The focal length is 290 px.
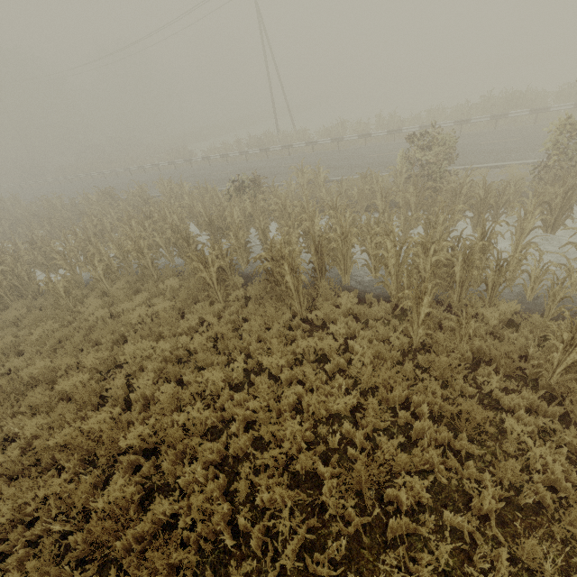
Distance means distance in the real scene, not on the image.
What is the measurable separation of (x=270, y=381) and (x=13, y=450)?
516 centimetres

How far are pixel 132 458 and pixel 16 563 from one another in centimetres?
176

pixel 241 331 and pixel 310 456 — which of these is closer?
pixel 310 456

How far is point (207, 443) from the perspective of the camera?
15.8 ft

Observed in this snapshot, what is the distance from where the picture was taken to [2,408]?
6.37 meters

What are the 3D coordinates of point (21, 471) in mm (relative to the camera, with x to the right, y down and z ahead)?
(-4933, 3386, 5324)

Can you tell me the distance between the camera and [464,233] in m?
9.70

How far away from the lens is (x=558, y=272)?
726 cm

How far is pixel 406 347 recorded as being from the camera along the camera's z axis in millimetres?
5840

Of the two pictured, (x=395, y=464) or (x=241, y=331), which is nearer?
(x=395, y=464)

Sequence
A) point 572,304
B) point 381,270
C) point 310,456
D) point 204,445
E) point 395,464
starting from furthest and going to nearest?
point 381,270 → point 572,304 → point 204,445 → point 310,456 → point 395,464

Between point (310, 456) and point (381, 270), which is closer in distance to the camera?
point (310, 456)

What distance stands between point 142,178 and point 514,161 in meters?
27.7

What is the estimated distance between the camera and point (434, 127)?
1065 cm

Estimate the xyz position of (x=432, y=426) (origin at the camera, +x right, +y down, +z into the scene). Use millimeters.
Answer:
(2198, 2115, 4410)

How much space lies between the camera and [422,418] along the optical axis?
475cm

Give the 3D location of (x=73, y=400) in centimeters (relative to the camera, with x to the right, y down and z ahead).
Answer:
(-477, 249, 641)

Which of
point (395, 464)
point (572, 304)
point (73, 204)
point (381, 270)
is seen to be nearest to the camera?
point (395, 464)

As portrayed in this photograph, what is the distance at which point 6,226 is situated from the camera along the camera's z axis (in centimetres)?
1997
